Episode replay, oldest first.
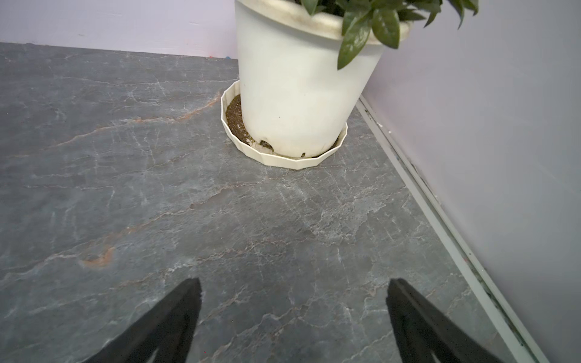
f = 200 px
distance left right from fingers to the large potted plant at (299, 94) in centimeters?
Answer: 0.5 cm right
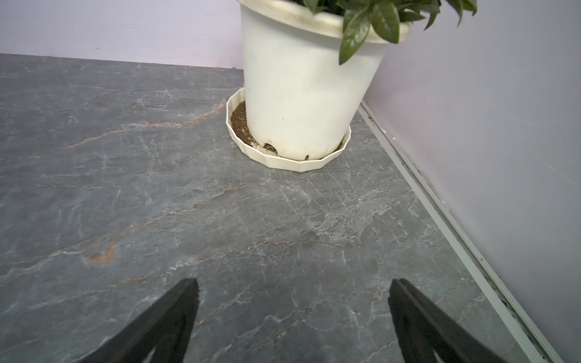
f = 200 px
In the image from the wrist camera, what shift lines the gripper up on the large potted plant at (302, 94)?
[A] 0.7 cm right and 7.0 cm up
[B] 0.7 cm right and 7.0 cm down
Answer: [A] 0.7 cm right and 7.0 cm up
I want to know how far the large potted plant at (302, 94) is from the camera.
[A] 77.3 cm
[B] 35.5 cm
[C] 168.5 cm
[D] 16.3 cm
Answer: [D] 16.3 cm
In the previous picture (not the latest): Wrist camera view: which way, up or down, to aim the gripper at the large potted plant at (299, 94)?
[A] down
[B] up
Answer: [B] up
